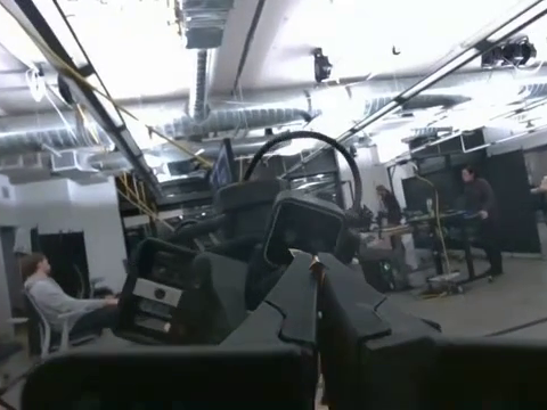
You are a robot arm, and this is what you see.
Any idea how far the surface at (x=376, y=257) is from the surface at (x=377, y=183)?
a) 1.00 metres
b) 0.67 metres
a
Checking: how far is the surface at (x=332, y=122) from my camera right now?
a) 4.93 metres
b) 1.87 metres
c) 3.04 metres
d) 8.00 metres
a
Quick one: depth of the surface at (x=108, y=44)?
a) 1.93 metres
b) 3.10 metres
b
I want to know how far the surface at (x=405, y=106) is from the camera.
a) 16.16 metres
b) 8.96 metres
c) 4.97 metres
c
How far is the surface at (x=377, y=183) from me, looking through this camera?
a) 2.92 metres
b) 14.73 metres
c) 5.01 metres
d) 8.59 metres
c
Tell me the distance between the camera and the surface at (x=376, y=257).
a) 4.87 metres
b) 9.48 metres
a
